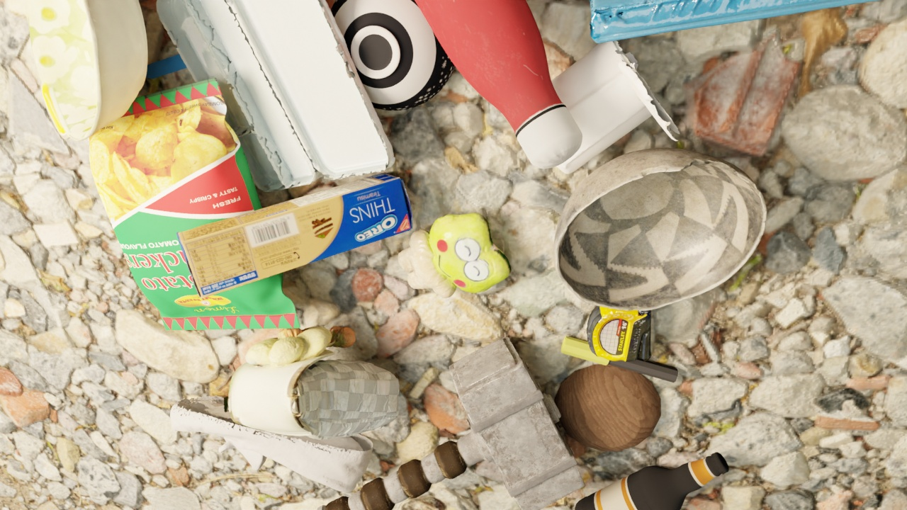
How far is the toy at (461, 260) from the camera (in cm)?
66.2
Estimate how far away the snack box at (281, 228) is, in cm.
60.8
